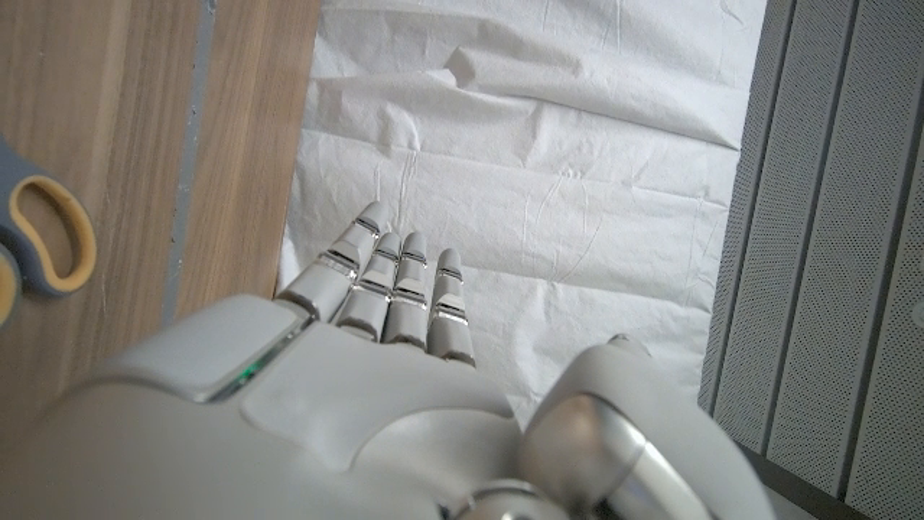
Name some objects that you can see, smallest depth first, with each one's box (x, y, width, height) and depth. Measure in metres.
1. white crumpled sheet: [279, 0, 485, 422]; 0.628 m
2. gray perforated metal panel: [713, 0, 140, 454]; 1.171 m
3. gray perforated metal panel: [697, 0, 96, 413]; 1.285 m

